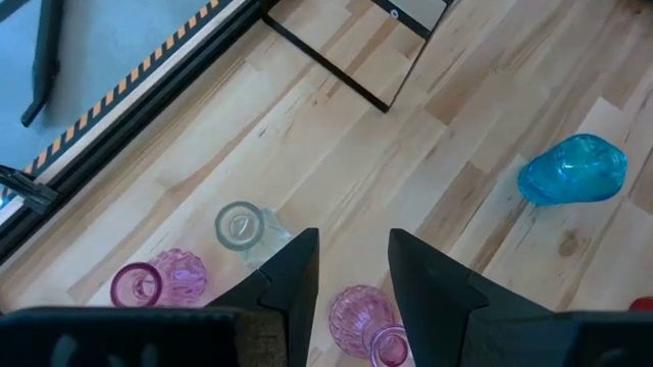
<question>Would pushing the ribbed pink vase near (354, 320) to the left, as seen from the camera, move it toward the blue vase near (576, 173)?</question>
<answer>No.</answer>
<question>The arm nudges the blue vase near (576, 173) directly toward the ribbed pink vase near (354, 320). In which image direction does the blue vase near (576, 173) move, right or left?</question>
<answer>Left.</answer>
